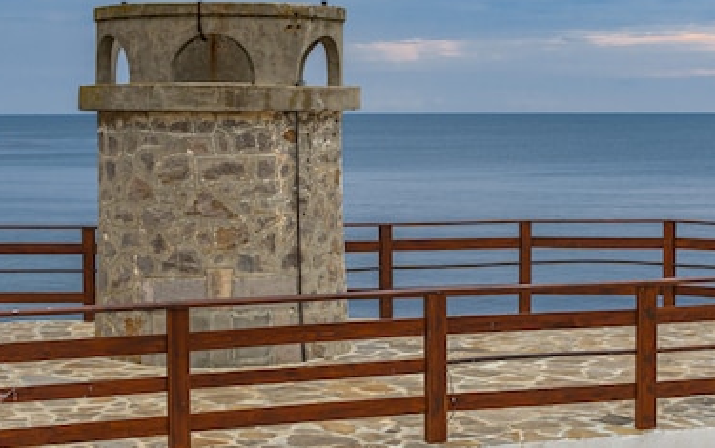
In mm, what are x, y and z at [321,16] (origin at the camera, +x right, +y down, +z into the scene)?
(-313, -1796, 12378)

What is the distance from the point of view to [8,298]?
14.6 m

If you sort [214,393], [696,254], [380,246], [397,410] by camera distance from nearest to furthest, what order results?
[397,410]
[214,393]
[380,246]
[696,254]

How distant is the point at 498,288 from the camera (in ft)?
29.4

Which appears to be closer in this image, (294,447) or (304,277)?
(294,447)

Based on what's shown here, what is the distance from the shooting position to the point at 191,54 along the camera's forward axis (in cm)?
1251

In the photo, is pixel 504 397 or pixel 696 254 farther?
pixel 696 254

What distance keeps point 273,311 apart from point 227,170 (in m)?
1.26

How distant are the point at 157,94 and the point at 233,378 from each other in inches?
150

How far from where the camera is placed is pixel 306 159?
12.2 m

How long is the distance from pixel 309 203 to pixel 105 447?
141 inches

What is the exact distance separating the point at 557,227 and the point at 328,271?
6564cm

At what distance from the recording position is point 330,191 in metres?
12.5

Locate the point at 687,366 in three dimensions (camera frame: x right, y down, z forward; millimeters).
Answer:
(2817, 1222, 12206)

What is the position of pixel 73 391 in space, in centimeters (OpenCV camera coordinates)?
(-166, 98, 845)

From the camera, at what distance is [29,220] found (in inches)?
2996

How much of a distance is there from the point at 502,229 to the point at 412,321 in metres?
57.0

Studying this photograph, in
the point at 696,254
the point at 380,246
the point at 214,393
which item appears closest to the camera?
the point at 214,393

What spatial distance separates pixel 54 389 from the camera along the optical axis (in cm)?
840

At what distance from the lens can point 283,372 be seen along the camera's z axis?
8.82m

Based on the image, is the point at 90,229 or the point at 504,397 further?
the point at 90,229

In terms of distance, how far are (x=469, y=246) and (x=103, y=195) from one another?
4112mm

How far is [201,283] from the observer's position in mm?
11856
